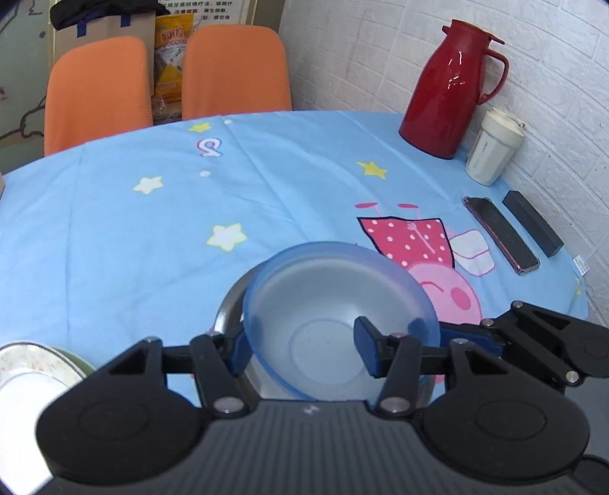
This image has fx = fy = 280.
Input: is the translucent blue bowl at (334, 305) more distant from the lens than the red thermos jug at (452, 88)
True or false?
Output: false
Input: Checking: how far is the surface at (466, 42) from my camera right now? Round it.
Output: around 35 cm
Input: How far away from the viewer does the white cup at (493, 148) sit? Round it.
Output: around 42 cm
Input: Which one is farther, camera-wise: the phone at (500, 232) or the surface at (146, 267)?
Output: the phone at (500, 232)
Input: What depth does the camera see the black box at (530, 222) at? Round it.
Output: around 40 cm
